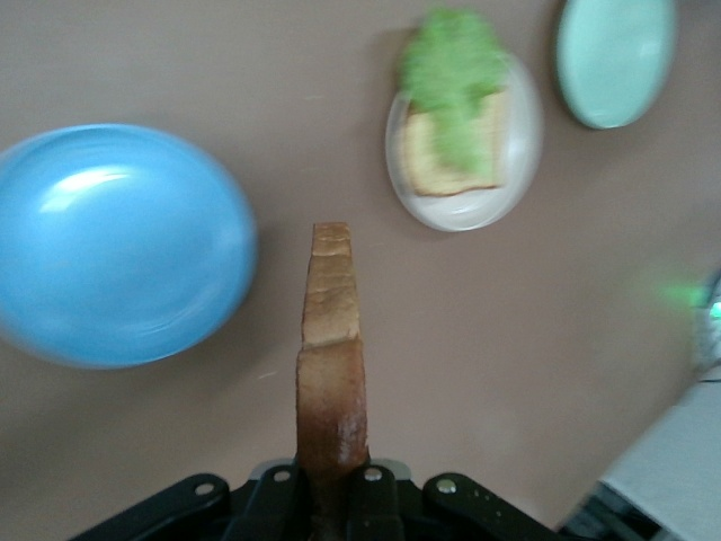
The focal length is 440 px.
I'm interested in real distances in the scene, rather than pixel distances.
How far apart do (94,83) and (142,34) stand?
5.4cm

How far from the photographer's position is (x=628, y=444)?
0.887 metres

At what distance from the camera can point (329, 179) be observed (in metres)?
0.444

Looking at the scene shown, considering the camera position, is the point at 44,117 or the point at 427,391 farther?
the point at 427,391

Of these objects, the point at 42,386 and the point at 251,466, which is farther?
the point at 251,466

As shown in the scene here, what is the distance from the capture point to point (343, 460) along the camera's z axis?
11.7 cm

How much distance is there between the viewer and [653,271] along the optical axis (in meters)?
0.762

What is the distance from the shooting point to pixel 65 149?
0.324 m

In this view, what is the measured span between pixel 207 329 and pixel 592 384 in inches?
26.40

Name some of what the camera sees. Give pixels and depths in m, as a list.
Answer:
- beige plate [521, 169]: 0.532 m

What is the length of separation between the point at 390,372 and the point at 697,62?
2.179 ft

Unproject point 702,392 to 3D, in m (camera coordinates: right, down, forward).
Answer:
(0.746, 0.259, 0.955)

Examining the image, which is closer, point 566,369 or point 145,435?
point 145,435

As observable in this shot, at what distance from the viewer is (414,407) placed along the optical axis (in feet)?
1.905

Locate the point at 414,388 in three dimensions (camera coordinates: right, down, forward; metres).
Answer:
(0.065, 0.148, 0.572)

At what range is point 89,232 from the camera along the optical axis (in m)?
0.352

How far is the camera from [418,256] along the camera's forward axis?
520 millimetres

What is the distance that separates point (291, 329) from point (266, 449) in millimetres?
144
